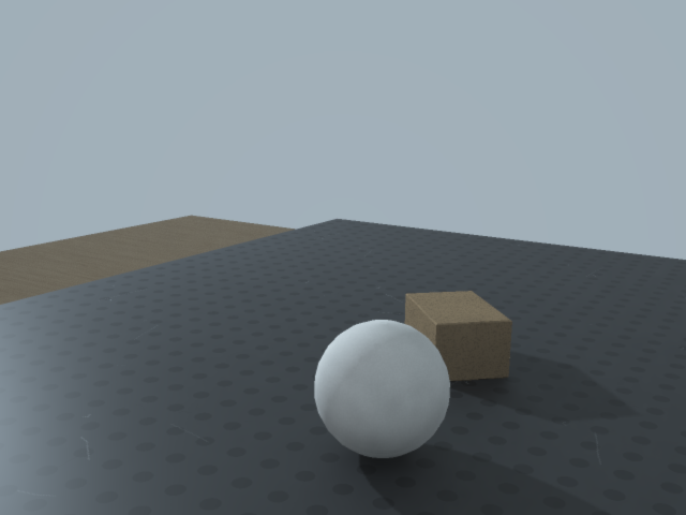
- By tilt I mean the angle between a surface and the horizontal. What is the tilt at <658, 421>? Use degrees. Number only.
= 0
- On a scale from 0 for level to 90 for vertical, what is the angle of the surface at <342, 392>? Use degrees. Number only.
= 76
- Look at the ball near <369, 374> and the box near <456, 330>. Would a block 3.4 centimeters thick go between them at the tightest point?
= Yes
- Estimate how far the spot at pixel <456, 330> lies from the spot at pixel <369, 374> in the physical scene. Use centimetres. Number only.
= 13.3
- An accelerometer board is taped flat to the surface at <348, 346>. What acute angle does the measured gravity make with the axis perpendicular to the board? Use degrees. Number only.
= 37
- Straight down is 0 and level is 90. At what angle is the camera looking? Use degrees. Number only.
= 77
